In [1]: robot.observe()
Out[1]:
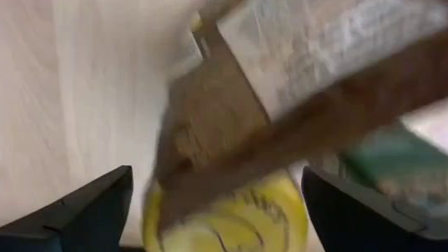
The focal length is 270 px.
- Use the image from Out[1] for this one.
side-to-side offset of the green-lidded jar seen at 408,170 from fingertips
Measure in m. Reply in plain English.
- 0.080 metres to the right, approximately.
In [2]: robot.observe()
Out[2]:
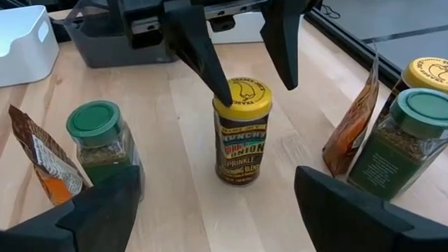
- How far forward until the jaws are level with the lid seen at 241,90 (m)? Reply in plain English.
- That'd be 0.132 metres.
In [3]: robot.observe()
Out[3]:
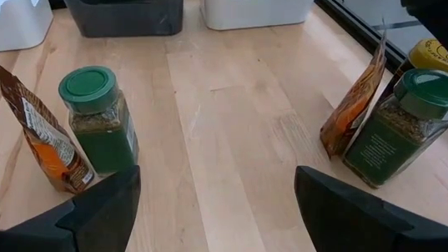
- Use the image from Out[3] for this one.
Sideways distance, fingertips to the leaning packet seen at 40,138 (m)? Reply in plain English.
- It's 0.123 metres to the left.
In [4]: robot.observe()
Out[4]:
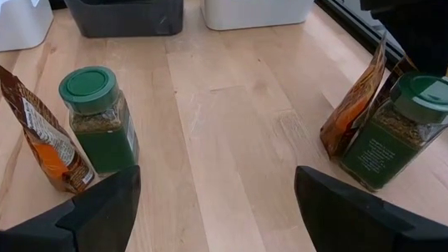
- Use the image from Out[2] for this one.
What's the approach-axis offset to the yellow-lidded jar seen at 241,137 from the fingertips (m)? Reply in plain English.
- Approx. 0.122 metres.
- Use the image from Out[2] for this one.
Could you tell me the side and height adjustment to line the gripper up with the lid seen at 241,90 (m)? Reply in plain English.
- 0.031 metres to the right and 0.005 metres up.
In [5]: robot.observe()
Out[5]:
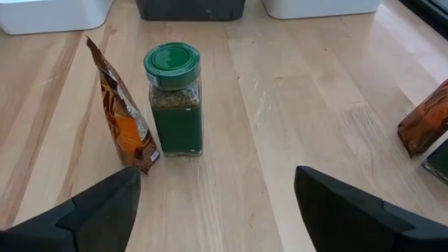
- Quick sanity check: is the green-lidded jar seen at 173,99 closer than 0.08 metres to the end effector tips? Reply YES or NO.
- NO
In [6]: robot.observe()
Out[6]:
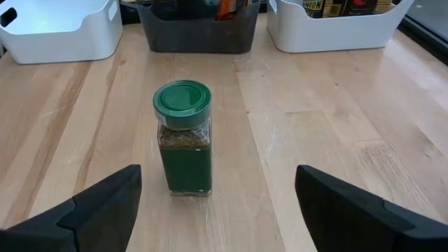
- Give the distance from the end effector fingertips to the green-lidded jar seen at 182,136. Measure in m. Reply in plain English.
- Roughly 0.100 metres.
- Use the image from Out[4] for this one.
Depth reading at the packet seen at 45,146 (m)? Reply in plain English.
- Looks like 0.208 metres.
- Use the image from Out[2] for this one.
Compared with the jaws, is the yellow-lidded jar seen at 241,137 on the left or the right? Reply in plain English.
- Pretty sure it's right.
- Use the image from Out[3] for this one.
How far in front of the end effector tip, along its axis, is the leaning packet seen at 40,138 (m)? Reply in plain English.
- It's 0.088 metres.
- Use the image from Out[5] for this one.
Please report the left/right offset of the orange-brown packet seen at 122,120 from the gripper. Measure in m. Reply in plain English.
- 0.065 metres to the left, more or less.
